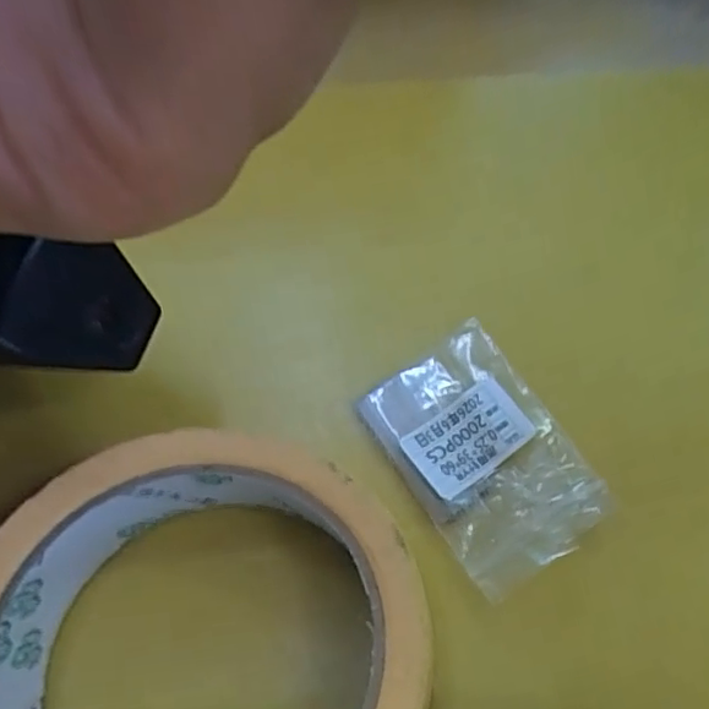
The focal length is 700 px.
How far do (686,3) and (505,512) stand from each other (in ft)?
0.649

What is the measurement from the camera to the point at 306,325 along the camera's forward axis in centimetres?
28.7

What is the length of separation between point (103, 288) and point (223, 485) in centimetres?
4.8

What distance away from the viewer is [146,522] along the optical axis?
174 mm

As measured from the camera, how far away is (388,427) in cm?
17.7

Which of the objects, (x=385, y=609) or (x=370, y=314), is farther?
(x=370, y=314)

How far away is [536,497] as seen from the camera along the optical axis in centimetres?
16.2

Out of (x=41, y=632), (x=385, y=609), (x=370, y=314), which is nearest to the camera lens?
(x=385, y=609)

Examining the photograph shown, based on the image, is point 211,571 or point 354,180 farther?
point 354,180

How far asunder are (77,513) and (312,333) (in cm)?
14.2

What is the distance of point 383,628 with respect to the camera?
13.5 cm

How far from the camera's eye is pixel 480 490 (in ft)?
0.546

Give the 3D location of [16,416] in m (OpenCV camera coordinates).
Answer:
(-0.085, 0.019, 0.199)

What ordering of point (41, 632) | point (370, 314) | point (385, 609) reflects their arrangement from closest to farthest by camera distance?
point (385, 609) → point (41, 632) → point (370, 314)

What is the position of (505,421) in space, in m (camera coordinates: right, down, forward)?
(0.038, 0.017, 0.171)

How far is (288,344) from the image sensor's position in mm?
286

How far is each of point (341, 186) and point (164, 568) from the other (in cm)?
14.3

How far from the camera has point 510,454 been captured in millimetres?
169

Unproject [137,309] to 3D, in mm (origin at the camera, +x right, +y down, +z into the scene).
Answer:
(-46, -8, 170)

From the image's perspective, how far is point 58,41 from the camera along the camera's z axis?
2.26 inches

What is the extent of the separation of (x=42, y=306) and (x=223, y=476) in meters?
0.049

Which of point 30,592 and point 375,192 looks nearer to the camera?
point 30,592
